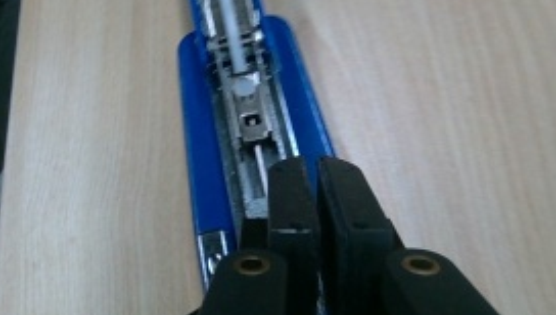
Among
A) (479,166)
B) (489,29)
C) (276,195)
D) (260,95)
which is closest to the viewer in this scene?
(276,195)

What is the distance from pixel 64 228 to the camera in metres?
0.167

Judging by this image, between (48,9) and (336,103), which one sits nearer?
(336,103)

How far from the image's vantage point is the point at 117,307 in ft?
0.513

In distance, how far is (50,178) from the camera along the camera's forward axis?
17.4 cm

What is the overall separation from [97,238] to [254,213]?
0.077 m

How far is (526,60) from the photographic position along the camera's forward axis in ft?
0.605

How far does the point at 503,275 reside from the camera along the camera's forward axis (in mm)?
155

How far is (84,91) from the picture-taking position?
18.8 centimetres

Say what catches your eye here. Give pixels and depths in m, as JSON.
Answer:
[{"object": "channel", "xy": [252, 123], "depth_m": 0.148}, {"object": "stapler", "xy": [207, 144], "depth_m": 0.165}]

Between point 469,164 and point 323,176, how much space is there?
99mm

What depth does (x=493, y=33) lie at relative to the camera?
7.46 inches

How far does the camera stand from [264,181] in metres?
0.139

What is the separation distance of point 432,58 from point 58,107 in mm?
158

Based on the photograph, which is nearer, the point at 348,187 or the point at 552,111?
the point at 348,187

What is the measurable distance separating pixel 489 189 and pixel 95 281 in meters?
0.150

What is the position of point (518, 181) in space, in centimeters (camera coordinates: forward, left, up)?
(16.7, -9.0, -0.9)

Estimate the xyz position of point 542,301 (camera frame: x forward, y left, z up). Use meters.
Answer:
(0.152, -0.091, -0.050)
